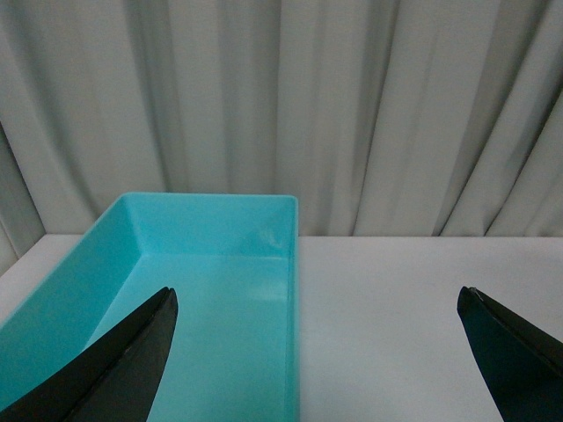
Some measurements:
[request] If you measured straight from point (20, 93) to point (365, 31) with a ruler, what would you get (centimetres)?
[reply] 42.4cm
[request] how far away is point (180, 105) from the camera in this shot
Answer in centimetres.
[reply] 44.7cm
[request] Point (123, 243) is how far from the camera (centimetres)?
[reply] 47.6cm
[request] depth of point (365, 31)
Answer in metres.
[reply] 0.408m
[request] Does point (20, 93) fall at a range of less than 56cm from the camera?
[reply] yep
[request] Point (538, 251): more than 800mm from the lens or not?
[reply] nope
